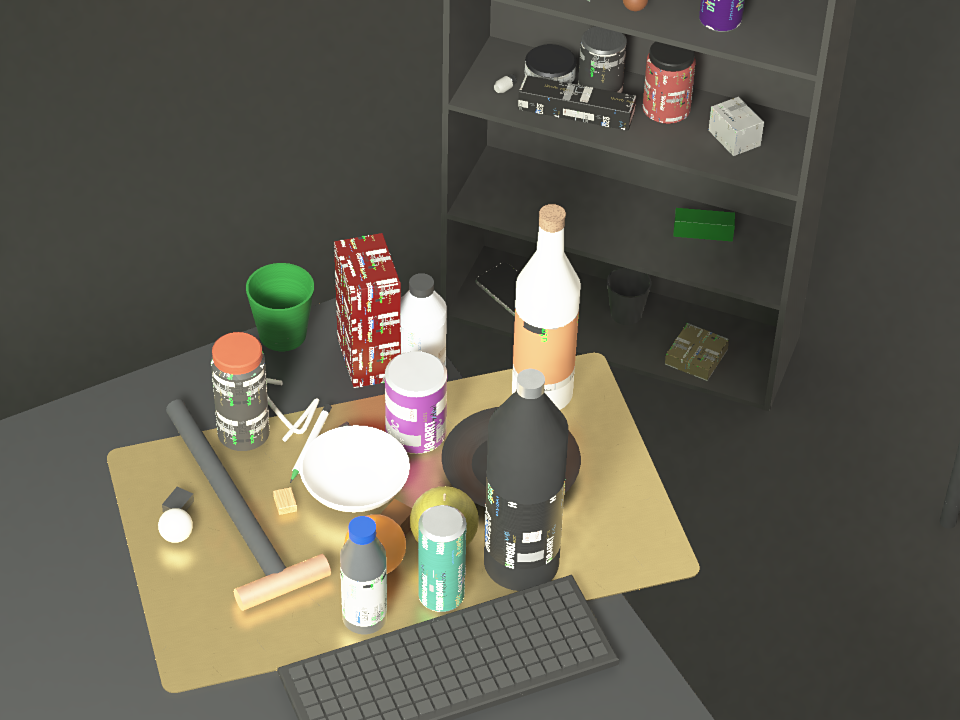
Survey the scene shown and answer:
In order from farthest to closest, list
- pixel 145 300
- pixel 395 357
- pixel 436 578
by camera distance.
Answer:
pixel 145 300, pixel 395 357, pixel 436 578

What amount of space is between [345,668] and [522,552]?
23.8 centimetres

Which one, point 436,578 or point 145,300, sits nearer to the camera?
point 436,578

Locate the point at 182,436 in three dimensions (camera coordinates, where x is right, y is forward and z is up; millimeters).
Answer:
(-359, 2840, -92)

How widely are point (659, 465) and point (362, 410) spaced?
1.182 meters

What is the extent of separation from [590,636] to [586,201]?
5.021 ft

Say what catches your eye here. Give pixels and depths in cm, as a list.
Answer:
- hammer (245, 521): 273.7 cm
- bottle (525, 486): 257.2 cm

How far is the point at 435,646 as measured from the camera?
2.629m

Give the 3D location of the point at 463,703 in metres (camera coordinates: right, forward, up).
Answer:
(-0.018, 2.580, -0.377)

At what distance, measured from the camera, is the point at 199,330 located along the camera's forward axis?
13.715ft

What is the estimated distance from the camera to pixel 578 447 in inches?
111.77

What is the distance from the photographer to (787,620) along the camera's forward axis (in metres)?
3.761

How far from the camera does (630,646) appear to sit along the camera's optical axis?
2658 mm

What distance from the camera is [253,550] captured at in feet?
8.912

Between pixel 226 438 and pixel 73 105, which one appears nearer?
pixel 226 438

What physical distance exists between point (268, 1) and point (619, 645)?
248.9 centimetres

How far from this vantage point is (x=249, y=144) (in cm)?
452.6

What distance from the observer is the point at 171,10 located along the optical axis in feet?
15.764
